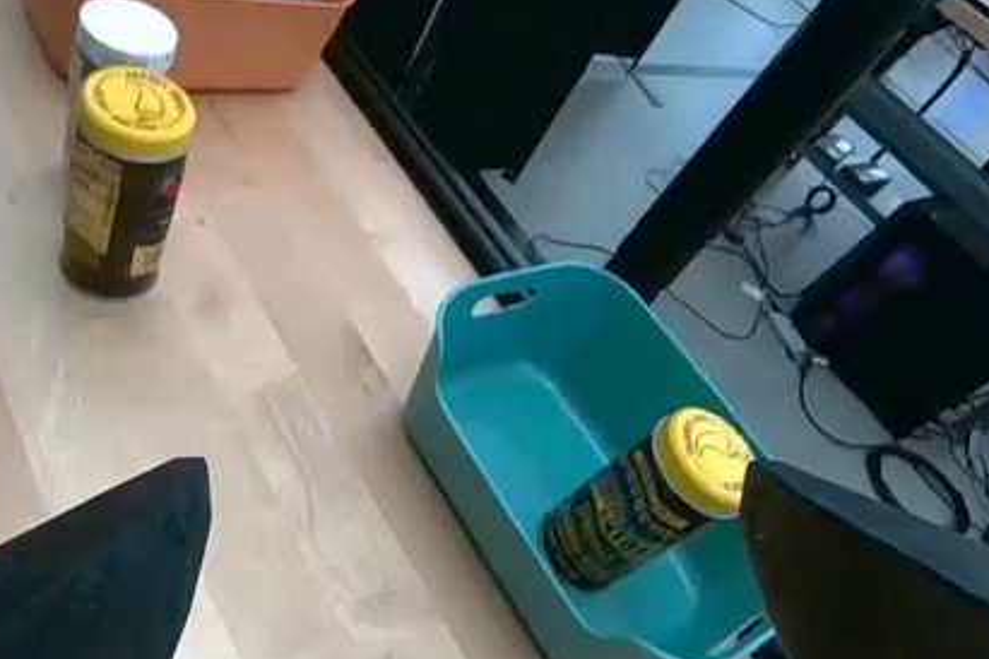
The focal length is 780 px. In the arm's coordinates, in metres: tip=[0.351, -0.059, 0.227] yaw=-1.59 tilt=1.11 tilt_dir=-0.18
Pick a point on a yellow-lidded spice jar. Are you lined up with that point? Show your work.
Yellow-lidded spice jar: pixel (138, 107)
Where the gripper would land, going straight down: below the picture
Error right in the picture ≈ -0.092 m
Error up in the picture ≈ 0.238 m
Picture right, in the arm's axes = (cos(yaw), sin(yaw)) = (cos(-1.59), sin(-1.59)) = (-0.019, -1.000)
Picture up, in the arm's axes = (-sin(yaw), cos(yaw)) = (1.000, -0.019)
Move = error right · picture right + error up · picture up = -0.092 · (-0.019, -1.000) + 0.238 · (1.000, -0.019) = (0.240, 0.087) m
Target = tip + move = (0.351, -0.059) + (0.240, 0.087) = (0.591, 0.028) m
Length of the move = √(0.240² + 0.087²) = 0.255 m
Lined up (within 0.02 m)? 0.255 ≥ 0.02, so no
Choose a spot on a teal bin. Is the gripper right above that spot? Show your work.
Teal bin: pixel (554, 376)
Where the gripper would land, going straight down: below the picture
Error right in the picture ≈ 0.161 m
Error up in the picture ≈ 0.245 m
Picture right, in the arm's axes = (cos(yaw), sin(yaw)) = (cos(-1.59), sin(-1.59)) = (-0.019, -1.000)
Picture up, in the arm's axes = (-sin(yaw), cos(yaw)) = (1.000, -0.019)
Move = error right · picture right + error up · picture up = 0.161 · (-0.019, -1.000) + 0.245 · (1.000, -0.019) = (0.242, -0.166) m
Target = tip + move = (0.351, -0.059) + (0.242, -0.166) = (0.593, -0.225) m
Length of the move = √(0.242² + (-0.166)²) = 0.293 m
Lined up (within 0.02 m)? 0.293 ≥ 0.02, so no
